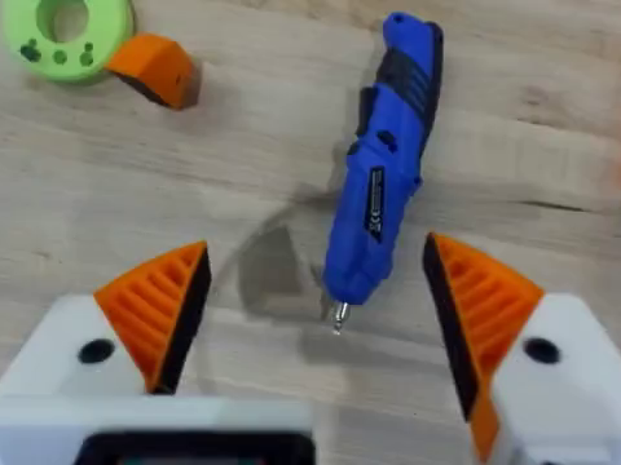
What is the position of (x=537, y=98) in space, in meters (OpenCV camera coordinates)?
(0.172, -0.102, 0.358)

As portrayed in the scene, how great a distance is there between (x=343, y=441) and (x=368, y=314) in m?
0.100

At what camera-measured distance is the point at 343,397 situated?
0.366 metres

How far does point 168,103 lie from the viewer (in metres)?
0.328

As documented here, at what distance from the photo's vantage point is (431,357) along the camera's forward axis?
365mm

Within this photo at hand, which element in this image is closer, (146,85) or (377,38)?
(146,85)

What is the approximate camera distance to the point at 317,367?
0.365 metres

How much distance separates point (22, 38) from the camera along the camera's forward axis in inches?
13.09

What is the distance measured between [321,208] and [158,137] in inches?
5.30

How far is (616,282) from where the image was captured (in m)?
0.364

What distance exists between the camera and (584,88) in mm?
358

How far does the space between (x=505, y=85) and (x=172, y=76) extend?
0.244 metres

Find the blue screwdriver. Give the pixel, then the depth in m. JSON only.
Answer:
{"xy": [384, 156], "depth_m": 0.317}

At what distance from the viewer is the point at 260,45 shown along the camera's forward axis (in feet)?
1.164

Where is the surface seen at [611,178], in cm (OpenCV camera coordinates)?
(22.8, -4.1, 36.1)

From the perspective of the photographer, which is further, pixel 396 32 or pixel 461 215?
pixel 461 215

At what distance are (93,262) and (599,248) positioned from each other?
386 millimetres

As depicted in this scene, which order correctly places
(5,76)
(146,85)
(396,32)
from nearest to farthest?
1. (146,85)
2. (396,32)
3. (5,76)
